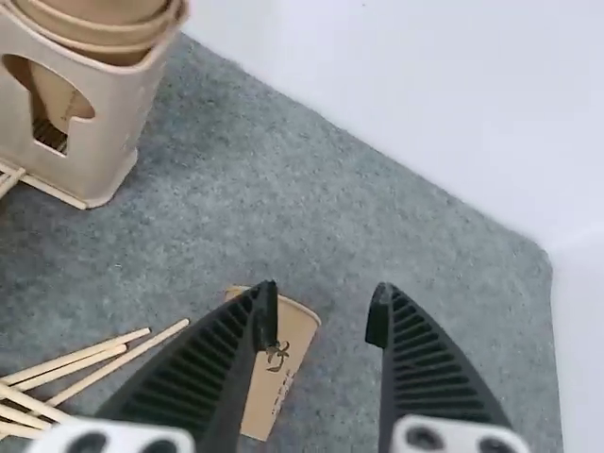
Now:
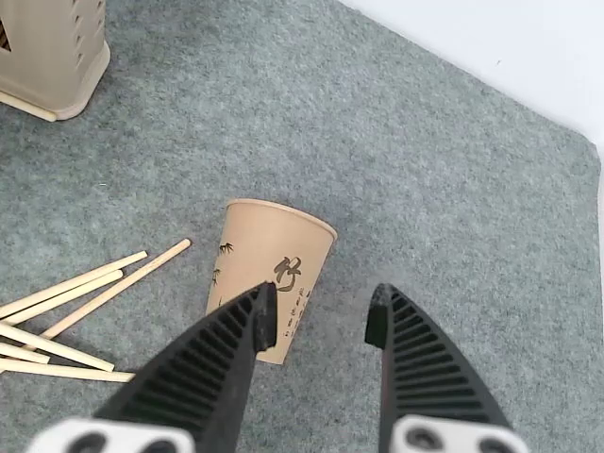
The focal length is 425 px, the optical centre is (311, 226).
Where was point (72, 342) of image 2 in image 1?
[73, 411]
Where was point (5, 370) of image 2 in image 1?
[8, 435]
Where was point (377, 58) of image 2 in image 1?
[360, 169]
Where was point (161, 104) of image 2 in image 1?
[175, 198]
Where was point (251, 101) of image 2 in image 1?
[251, 200]
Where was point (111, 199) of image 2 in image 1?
[123, 279]
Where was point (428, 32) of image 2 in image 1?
[403, 151]
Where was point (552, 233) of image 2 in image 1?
[511, 330]
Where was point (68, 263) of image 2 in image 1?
[78, 336]
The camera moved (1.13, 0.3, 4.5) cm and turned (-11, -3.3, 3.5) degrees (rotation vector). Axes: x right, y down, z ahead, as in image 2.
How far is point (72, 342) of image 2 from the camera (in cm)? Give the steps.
Same point in image 1: (73, 411)
Lens distortion: small
Without the rotation = (73, 411) rotated by (11, 3.3, -3.5) degrees = (126, 329)
Shift in x = 126 − 72 = 54 px
Pixels from centre = 126 − 311 = -185 px
Depth = (focal length × move right − pixels from centre × move ahead) ÷ shift = (425 × 1.13 − (-185) × 4.5) ÷ 54 = (480.25 − (-832.5)) ÷ 54 = 1312.75 ÷ 54 = 24.3 cm
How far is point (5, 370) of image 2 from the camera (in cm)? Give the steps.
Same point in image 1: (8, 435)
Lens distortion: small
Without the rotation = (8, 435) rotated by (11, 3.3, -3.5) degrees = (73, 351)
Shift in x = 73 − 5 = 68 px
Pixels from centre = 73 − 311 = -238 px
Depth = (focal length × move right − pixels from centre × move ahead) ÷ shift = (425 × 1.13 − (-238) × 4.5) ÷ 68 = (480.25 − (-1071)) ÷ 68 = 1551.25 ÷ 68 = 22.8 cm
